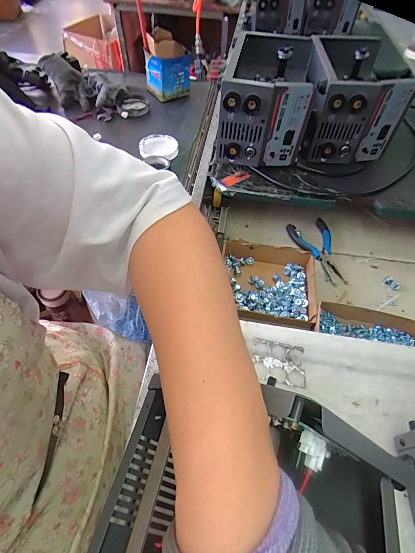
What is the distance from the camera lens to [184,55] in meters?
0.758

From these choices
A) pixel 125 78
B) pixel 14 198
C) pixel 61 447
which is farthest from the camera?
pixel 125 78

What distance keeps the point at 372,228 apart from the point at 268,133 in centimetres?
30.4

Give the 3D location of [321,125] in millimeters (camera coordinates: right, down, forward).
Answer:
(235, -313, 607)

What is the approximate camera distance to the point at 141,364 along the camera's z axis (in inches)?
19.21

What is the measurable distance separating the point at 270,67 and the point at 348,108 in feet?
0.724

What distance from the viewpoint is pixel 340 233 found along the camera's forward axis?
0.645 meters

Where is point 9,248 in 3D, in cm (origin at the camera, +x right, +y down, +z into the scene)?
(-15.5, -2.2, 22.7)

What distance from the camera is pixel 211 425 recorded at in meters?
0.134

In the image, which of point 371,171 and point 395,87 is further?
point 371,171

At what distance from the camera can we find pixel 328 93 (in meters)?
0.547

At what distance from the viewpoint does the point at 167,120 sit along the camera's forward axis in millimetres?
762

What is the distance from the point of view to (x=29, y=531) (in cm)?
28.1

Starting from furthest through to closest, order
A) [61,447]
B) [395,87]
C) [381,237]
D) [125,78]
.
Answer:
1. [125,78]
2. [381,237]
3. [395,87]
4. [61,447]

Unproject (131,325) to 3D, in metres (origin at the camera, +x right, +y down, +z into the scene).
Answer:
(-0.197, 0.127, 0.765)

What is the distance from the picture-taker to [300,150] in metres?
0.671

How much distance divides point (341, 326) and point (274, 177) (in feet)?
1.059

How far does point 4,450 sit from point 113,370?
21.5 centimetres

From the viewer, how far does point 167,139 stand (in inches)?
26.77

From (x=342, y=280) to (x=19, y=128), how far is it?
554mm

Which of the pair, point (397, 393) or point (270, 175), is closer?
point (397, 393)

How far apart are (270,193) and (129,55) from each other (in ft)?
5.407
